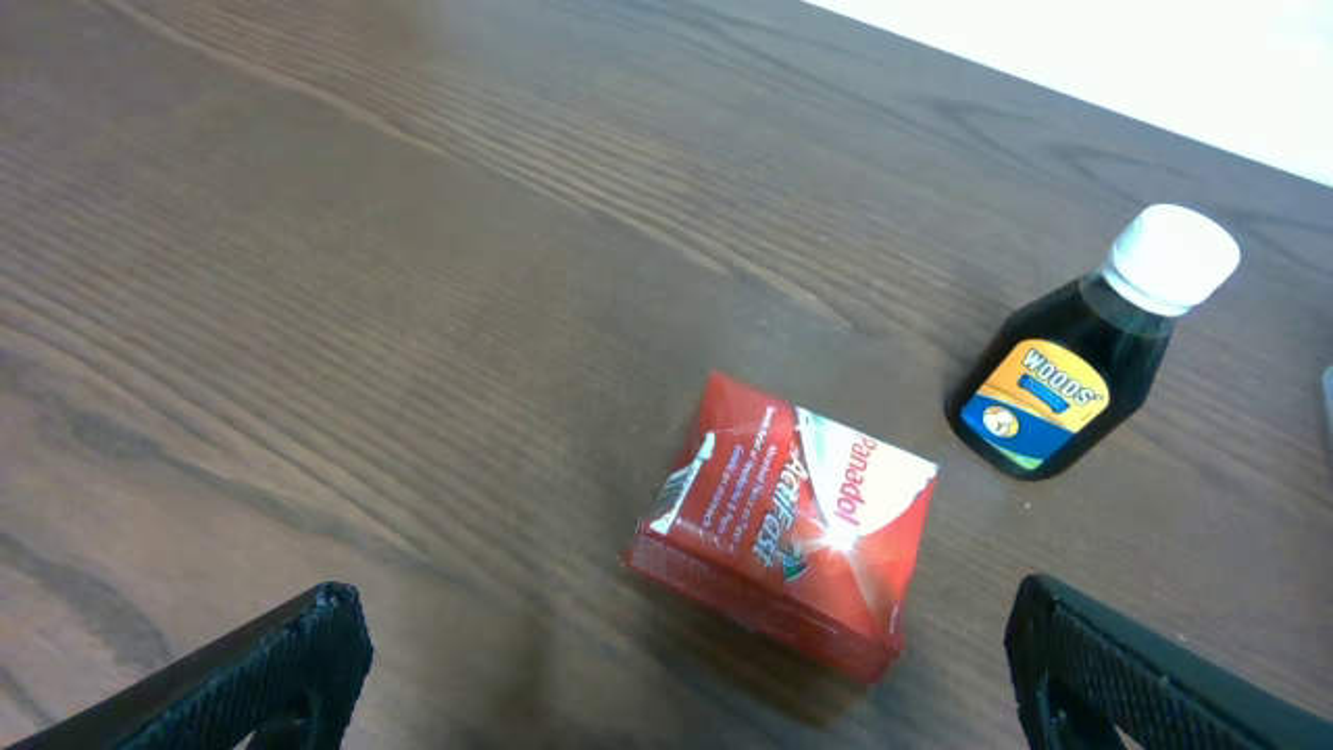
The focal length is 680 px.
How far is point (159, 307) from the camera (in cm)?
25.9
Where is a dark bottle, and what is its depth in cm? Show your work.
Pixel: (1057, 384)
Edge pixels: (982, 453), (1212, 224)
Span in pixels = sqrt((1212 - 982)**2 + (453 - 224)**2) = 325 px
Actual span ~ 10.9 cm
Depth = focal length * actual span / span in pixels = 680 * 10.9 / 325 = 22.8 cm
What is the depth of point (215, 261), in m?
0.278
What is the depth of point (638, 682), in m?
0.202
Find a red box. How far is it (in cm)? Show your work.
Pixel: (780, 534)
Edge pixels: (674, 468), (908, 577)
Span in pixels = sqrt((908 - 674)**2 + (577 - 468)**2) = 258 px
Actual span ~ 7.8 cm
Depth = focal length * actual span / span in pixels = 680 * 7.8 / 258 = 20.6 cm
